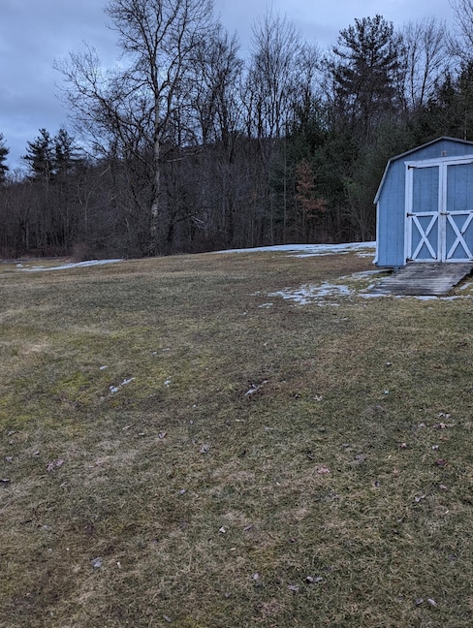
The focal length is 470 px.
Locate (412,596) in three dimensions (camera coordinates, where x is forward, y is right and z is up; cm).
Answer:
(215, 79, -126)

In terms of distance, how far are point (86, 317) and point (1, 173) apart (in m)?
41.8

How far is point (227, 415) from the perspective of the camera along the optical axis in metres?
4.11

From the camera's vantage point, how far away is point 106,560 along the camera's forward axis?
263 centimetres

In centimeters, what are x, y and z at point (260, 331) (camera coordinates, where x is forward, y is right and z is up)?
(618, 32, -22)

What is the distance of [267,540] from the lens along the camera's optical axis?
2.63m

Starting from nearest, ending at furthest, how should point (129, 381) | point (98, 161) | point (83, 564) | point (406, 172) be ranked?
point (83, 564) → point (129, 381) → point (406, 172) → point (98, 161)

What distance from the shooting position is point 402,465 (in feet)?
10.2

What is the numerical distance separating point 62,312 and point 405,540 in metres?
6.88

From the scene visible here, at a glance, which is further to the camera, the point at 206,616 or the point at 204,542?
the point at 204,542

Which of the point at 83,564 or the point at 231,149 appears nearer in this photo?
the point at 83,564

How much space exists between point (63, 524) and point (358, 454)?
6.37 ft

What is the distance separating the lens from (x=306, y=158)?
964 inches

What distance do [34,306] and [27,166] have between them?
42.3m

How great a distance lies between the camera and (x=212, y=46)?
90.4 ft

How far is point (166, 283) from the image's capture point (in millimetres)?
10567

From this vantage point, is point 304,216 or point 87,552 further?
point 304,216

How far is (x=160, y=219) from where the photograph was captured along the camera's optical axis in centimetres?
2447

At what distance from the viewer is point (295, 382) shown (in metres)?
4.53

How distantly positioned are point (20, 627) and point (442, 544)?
2.04 metres

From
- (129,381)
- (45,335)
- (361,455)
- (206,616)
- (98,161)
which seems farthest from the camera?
(98,161)

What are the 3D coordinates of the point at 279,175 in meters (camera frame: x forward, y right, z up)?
(25.26, 2.40, 7.69)

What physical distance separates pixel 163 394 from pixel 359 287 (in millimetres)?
5251
